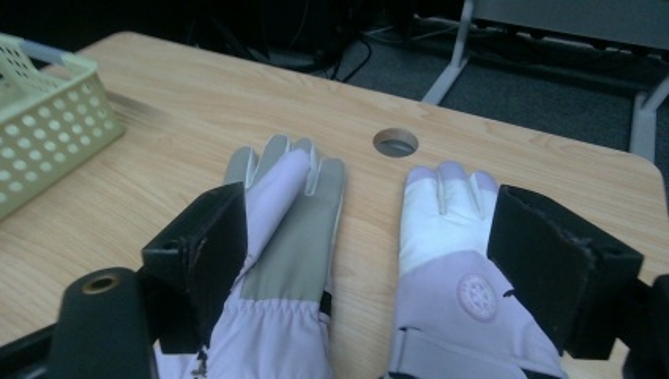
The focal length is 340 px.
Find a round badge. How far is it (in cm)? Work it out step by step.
Pixel: (477, 300)
Opposite edges: (477, 275), (477, 319)
Span in the image = 319 - 275 = 44 px
Physical span: about 2.8 cm
Distance = focal length * physical span / span in the image = 340 * 2.8 / 44 = 21.6 cm
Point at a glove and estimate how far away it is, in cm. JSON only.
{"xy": [467, 335], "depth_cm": 20.5}
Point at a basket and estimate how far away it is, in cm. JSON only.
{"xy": [59, 123], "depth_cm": 33.8}
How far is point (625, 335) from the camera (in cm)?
6.4
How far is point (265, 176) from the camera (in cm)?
27.6
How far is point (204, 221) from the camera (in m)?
0.073
